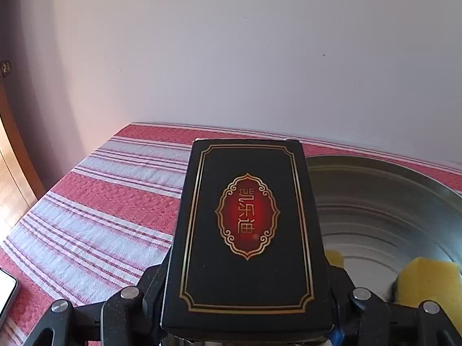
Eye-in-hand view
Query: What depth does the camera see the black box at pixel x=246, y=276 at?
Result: Approximately 3.0 in
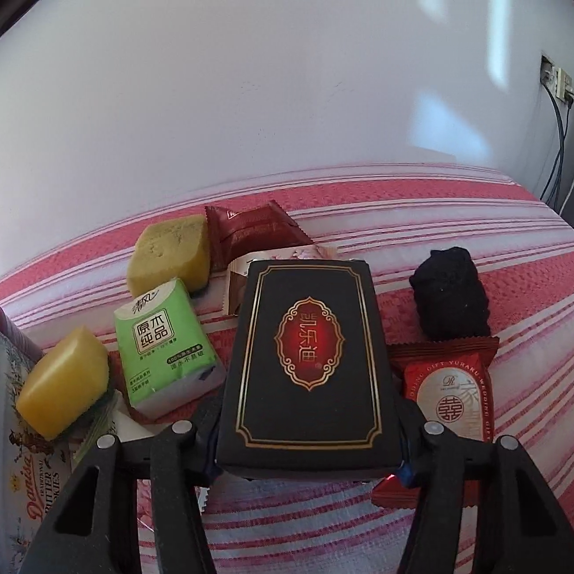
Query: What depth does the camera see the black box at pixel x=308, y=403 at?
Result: Approximately 3.2 in
